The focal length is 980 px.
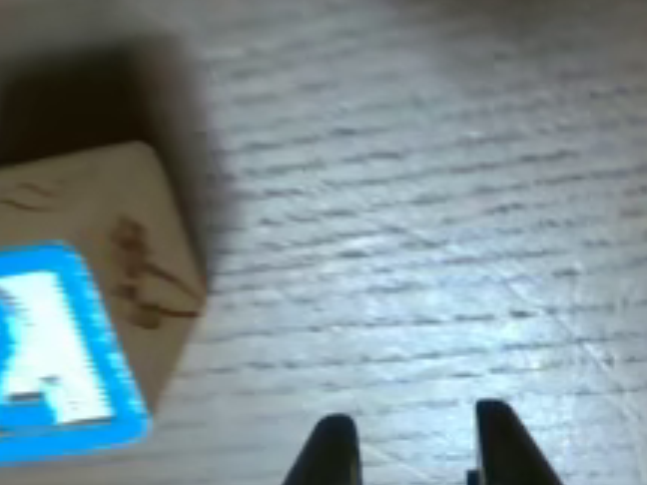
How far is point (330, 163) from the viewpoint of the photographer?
138 millimetres

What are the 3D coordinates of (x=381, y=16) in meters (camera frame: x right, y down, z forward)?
(0.008, -0.030, 0.127)

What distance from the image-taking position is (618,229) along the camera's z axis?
137 millimetres

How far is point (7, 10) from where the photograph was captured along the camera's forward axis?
13.5cm

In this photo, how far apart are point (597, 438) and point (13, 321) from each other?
9.0 cm

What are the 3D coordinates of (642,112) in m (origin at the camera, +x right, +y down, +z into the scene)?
(0.043, -0.018, 0.128)

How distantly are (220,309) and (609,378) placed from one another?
0.061 meters

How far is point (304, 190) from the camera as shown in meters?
0.141

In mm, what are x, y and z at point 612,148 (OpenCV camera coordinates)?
(40, -13, 131)

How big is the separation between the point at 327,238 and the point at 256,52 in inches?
1.17

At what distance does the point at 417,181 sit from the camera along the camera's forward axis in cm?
13.8

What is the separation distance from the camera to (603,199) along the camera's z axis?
135mm

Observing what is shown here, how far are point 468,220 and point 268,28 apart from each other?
0.039 metres

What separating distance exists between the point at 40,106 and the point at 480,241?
0.066m

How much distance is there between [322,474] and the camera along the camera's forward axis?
8.2 centimetres

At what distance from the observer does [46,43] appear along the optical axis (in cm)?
13.6

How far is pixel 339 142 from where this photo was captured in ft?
0.449

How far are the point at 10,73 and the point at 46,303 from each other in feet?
0.126
